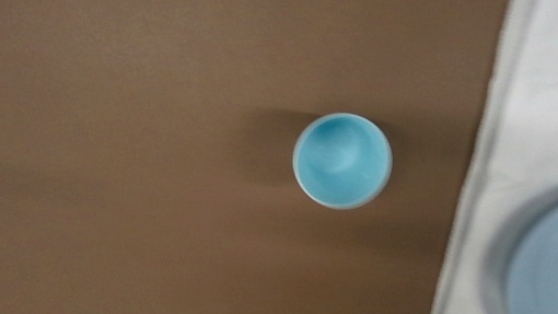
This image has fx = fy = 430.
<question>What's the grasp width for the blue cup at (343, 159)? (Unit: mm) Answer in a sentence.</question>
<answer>Measured across, the blue cup at (343, 159) comes to 87 millimetres.</answer>
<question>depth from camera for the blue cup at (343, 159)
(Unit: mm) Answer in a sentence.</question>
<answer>From the viewpoint of this photo, the blue cup at (343, 159) is 409 millimetres away.</answer>
